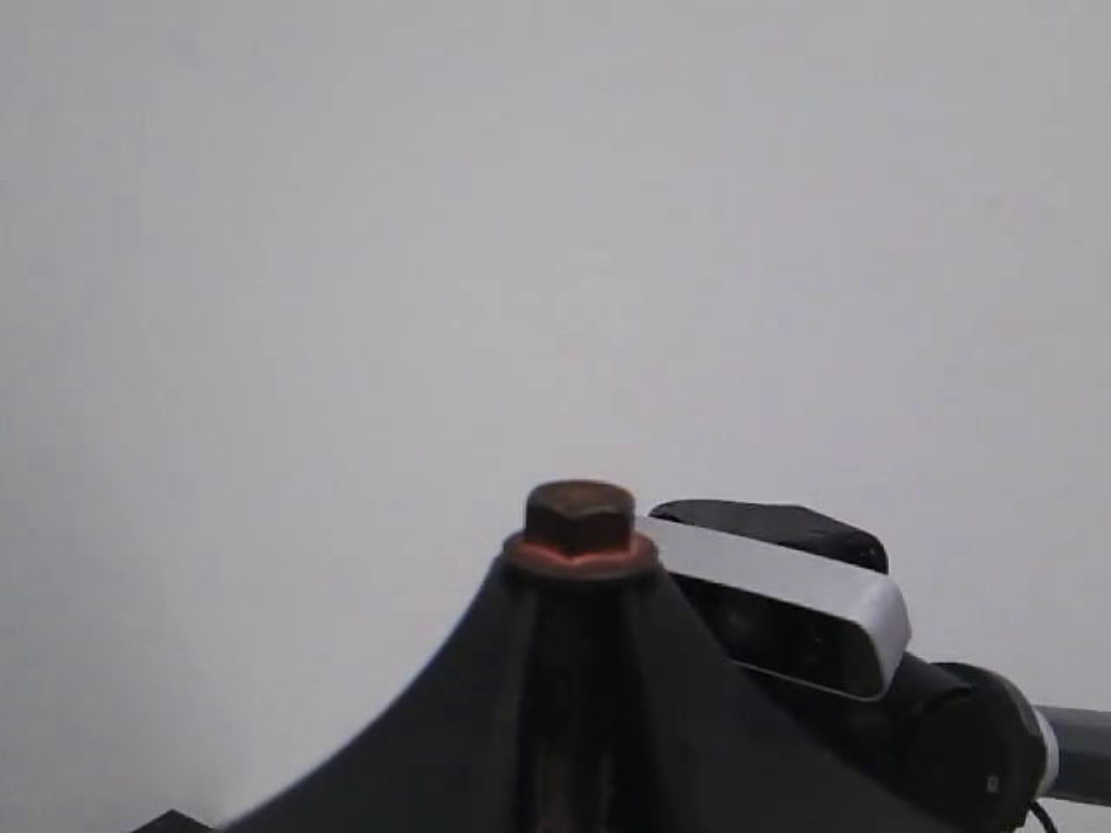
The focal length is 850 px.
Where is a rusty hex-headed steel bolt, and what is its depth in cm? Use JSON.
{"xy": [578, 518], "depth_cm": 10.5}
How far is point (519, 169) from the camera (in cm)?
64.4
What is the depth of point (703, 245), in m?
0.62
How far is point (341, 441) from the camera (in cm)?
70.1
